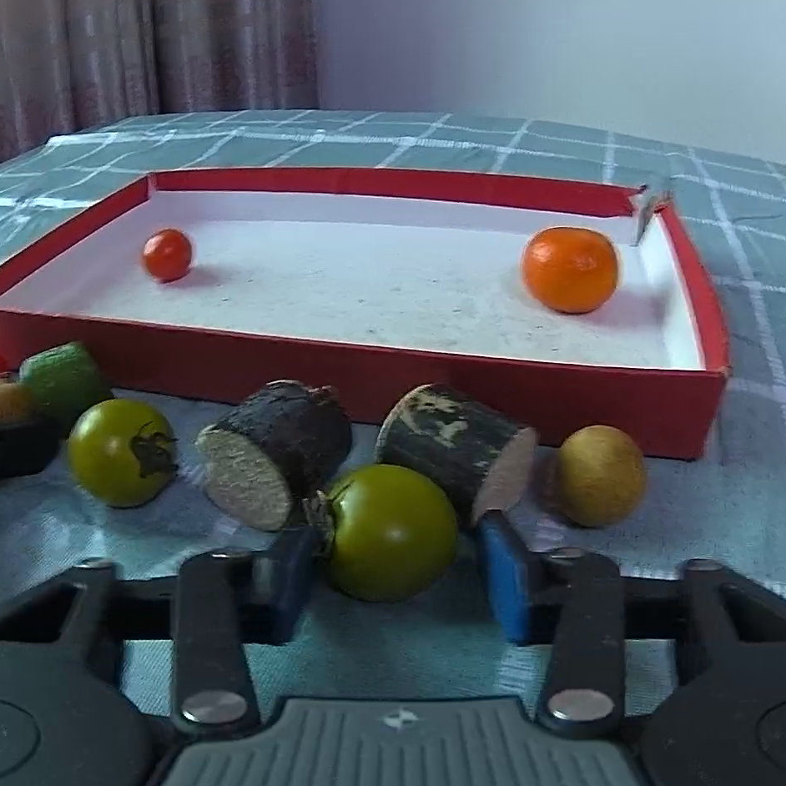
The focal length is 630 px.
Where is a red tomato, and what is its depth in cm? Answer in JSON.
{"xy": [166, 256], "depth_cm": 29.7}
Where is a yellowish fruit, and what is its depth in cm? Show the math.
Pixel: (602, 467)
Endpoints: (601, 425), (601, 526)
Size in the image = 526 - 425 = 101 px
True size ≈ 2.8 cm
Depth = focal length · true size / size in the image = 630 · 2.8 / 101 = 17.5 cm
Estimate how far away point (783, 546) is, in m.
0.16
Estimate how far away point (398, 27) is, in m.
1.19
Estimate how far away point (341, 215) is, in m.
0.36
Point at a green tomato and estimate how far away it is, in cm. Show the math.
Pixel: (394, 524)
Endpoints: (391, 465), (393, 600)
Size in the image = √((393 - 391)² + (600 - 465)²) = 135 px
True size ≈ 3.3 cm
Depth = focal length · true size / size in the image = 630 · 3.3 / 135 = 15.4 cm
